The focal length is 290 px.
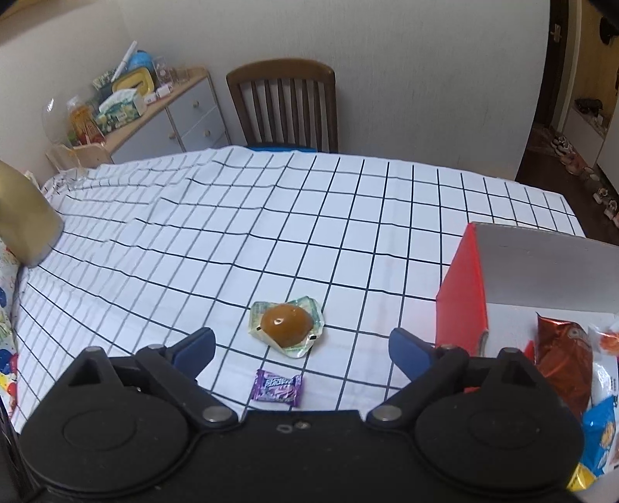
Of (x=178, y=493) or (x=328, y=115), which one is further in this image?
(x=328, y=115)

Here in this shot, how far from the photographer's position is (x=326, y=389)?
0.741 feet

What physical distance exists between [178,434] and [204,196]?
1.333 feet

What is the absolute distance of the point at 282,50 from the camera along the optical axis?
801mm

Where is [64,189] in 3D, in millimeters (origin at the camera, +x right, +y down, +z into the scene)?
(-602, -187, 520)

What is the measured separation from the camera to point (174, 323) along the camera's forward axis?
0.285 m

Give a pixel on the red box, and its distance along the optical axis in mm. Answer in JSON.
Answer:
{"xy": [461, 293], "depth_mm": 179}

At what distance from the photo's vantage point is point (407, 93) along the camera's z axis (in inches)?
32.72

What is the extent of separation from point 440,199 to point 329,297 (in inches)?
7.89

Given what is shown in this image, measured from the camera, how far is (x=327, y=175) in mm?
395

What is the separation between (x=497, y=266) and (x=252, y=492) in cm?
24.0

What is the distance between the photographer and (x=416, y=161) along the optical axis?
3.423 ft

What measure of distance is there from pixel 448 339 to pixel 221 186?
0.368 meters

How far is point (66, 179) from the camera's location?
0.534 m

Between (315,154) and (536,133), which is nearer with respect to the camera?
(315,154)

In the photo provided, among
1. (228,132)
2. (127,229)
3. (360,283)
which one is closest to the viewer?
(360,283)

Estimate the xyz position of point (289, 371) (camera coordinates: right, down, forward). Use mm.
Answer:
(-12, 93, 240)

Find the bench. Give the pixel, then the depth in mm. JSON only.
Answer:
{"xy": [162, 217], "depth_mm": 396}

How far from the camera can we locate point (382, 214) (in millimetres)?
338
